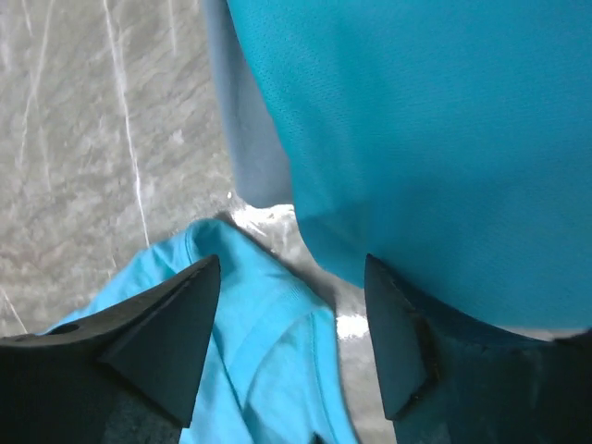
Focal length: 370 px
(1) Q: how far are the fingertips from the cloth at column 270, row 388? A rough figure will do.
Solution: 5 inches
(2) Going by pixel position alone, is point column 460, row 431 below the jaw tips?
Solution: yes
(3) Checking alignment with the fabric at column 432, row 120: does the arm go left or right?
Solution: right
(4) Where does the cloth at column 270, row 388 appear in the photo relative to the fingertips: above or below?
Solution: below
